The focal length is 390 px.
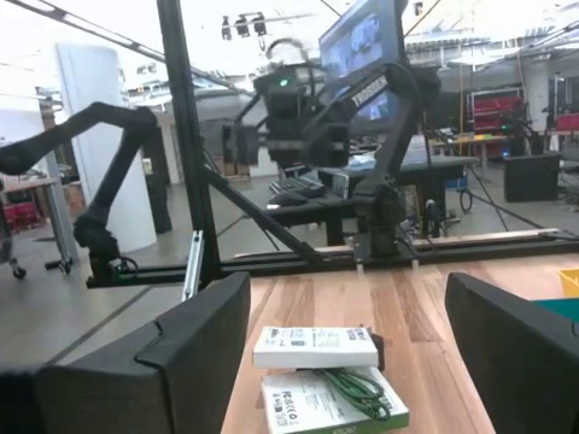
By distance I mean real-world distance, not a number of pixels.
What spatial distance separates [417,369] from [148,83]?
4855mm

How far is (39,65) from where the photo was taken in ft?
14.691

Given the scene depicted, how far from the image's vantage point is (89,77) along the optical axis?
339.4 centimetres

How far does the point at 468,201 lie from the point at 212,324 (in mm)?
4592

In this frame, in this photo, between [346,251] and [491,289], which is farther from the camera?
[346,251]

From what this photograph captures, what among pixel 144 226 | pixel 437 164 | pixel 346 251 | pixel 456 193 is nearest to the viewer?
pixel 346 251

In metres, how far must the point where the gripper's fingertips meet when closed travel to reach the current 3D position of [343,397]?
0.273

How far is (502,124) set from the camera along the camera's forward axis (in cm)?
444.4

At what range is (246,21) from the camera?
14.727ft

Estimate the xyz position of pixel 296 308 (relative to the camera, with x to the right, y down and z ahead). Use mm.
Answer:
(12, 148, 636)

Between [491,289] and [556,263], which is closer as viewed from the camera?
[491,289]

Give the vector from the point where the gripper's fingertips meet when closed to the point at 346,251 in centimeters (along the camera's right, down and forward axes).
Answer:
(11.3, 5.8, 76.7)

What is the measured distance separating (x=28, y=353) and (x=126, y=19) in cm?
350.6

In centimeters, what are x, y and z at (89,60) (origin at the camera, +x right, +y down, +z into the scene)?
(-167.3, -131.4, 338.4)

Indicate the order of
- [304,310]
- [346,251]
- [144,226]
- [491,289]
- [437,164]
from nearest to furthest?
1. [491,289]
2. [304,310]
3. [346,251]
4. [437,164]
5. [144,226]

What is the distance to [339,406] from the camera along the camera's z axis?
32.9 centimetres

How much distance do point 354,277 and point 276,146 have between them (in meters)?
0.309

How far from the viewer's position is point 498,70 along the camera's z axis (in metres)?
4.385

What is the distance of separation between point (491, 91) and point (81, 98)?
4254mm

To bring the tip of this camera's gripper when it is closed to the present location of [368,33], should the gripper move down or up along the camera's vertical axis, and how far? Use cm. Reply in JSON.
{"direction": "up", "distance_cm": 54.8}

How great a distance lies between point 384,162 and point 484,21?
4.621 m

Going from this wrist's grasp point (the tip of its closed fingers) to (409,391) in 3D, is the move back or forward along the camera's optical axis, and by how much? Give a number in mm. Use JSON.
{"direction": "forward", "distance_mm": 290}

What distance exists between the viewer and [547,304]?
1.332 feet

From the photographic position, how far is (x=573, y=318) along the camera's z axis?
40.2 centimetres

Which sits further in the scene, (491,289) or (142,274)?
(142,274)

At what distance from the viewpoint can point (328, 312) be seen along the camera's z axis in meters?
0.605

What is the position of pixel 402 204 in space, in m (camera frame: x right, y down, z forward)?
(0.222, -0.025, 0.758)
